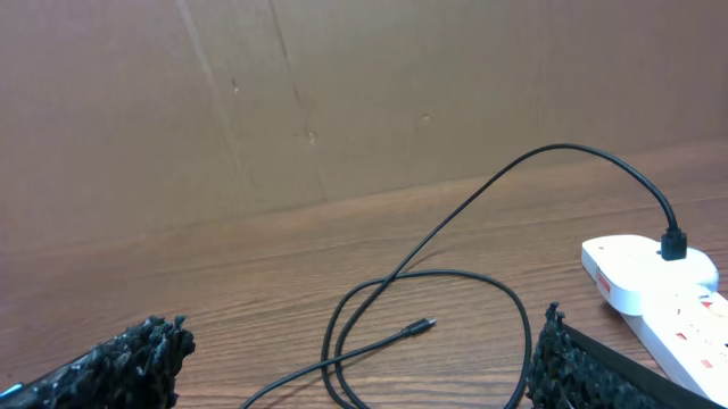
Robot self-check: advance 40 cm in gripper direction; still short of the black connector at pixel <673, 251>?
no
Where does the black connector at pixel <673, 251> sit, left or right, with respect to the gripper?
right
